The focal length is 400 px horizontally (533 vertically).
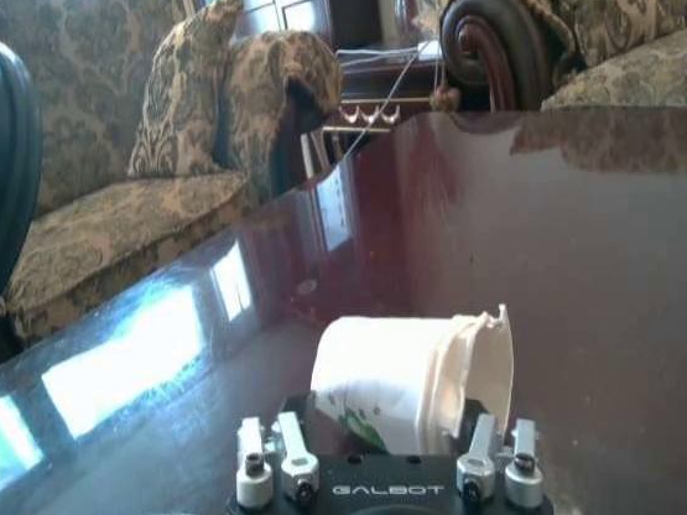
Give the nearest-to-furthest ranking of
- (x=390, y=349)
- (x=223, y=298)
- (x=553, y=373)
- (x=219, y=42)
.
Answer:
1. (x=390, y=349)
2. (x=553, y=373)
3. (x=223, y=298)
4. (x=219, y=42)

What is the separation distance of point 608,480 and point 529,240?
23.3 cm

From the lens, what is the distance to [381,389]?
0.638 feet

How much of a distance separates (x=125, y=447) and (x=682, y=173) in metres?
0.595

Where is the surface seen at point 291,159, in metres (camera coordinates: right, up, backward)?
(-0.144, 0.206, -1.135)

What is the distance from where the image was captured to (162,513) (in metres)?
0.250

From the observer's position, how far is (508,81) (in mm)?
1151

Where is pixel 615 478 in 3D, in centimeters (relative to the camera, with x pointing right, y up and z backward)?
(14.4, -8.7, -20.3)

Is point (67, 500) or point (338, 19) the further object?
point (338, 19)

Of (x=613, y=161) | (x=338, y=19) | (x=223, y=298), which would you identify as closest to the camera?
(x=223, y=298)

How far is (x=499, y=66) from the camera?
45.41 inches

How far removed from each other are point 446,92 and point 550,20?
338 millimetres

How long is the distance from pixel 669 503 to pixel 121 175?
1526 mm

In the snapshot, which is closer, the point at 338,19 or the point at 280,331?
the point at 280,331

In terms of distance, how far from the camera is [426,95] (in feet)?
4.858

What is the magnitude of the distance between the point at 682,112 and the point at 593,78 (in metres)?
0.491

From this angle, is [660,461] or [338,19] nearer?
[660,461]

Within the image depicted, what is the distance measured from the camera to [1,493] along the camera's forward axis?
293 mm

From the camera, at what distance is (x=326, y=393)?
21.0cm

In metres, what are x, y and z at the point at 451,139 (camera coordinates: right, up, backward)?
(0.192, 0.157, -0.713)

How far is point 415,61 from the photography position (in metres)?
1.504

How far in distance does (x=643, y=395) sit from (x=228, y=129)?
110.9 centimetres

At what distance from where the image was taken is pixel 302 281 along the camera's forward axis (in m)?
0.434
